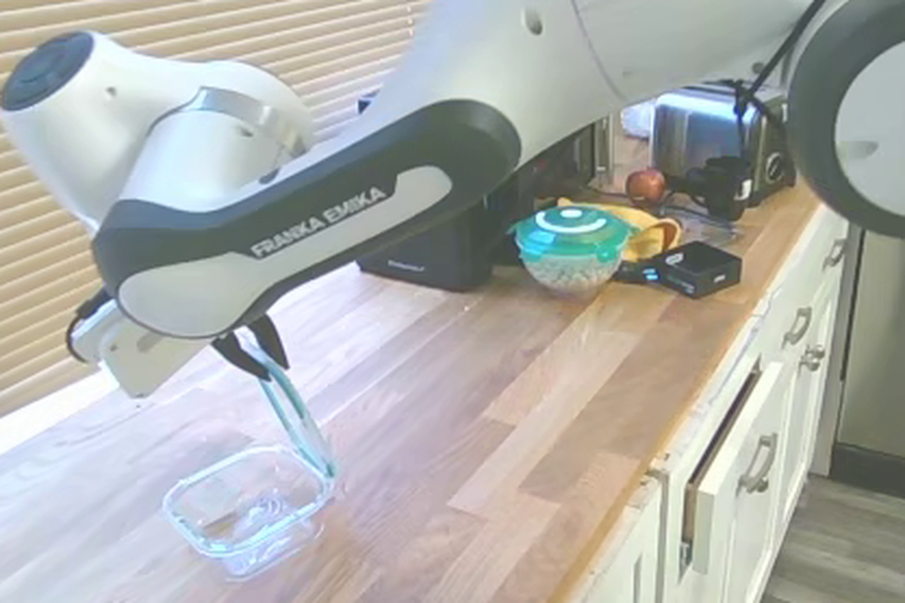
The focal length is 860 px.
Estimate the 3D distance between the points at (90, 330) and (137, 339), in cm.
3.4
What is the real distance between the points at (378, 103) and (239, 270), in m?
0.12
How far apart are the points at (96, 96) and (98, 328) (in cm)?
19.2
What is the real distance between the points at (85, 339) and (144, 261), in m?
0.21
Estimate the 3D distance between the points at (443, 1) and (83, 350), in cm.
39.2
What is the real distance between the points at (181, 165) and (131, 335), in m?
0.20
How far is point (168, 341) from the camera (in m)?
0.66
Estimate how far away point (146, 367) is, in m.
0.66
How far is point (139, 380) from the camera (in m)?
0.66
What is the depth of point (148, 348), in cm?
65.1
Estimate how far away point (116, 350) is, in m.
0.63
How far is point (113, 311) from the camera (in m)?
0.63
